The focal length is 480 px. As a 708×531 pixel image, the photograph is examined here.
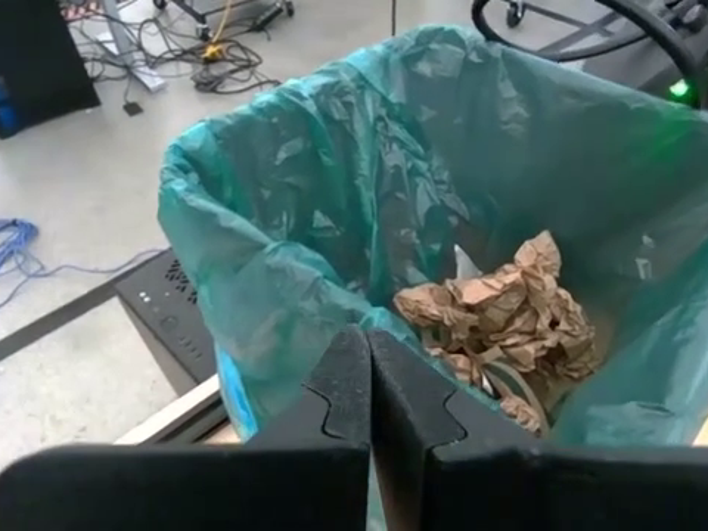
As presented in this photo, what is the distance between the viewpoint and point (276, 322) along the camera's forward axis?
0.523 ft

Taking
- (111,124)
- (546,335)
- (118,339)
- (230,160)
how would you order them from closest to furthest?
(230,160) → (546,335) → (118,339) → (111,124)

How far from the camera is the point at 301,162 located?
238mm

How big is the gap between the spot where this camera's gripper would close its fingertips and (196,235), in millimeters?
94

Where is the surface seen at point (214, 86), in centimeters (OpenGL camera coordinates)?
(-63.9, 81.9, -214.8)

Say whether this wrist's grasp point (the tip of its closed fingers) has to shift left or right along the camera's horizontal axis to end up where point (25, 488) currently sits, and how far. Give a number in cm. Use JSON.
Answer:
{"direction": "left", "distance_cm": 2.8}

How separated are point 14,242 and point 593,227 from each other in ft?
5.74

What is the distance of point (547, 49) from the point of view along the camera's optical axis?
2.33 m

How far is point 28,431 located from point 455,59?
1268mm

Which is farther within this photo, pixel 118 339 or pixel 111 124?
pixel 111 124

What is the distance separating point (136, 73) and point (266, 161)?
7.627 feet

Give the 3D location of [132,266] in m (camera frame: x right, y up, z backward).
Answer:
(-0.685, -0.002, -1.430)

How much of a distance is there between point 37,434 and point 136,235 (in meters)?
0.67

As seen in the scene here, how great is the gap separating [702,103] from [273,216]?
241mm

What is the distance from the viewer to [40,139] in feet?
6.17

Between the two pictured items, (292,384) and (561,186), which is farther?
(561,186)

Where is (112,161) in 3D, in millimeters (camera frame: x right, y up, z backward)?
(-928, 400, -1779)

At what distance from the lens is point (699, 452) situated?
1.46 inches

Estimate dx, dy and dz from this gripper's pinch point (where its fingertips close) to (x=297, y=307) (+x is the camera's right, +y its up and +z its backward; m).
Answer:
(-0.022, 0.007, -0.042)

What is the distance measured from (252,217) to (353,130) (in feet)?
0.23

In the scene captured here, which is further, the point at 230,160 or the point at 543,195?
the point at 543,195

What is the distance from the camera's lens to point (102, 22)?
223.7 cm

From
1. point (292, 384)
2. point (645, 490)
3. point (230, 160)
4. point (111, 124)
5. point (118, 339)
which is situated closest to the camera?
point (645, 490)

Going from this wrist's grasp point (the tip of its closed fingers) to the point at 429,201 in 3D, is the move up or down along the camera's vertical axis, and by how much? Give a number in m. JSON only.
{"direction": "up", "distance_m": 0.057}

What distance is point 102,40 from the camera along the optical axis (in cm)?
219.8

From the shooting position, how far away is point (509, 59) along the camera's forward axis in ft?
0.83

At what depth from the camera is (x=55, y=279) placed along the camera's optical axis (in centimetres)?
138.9
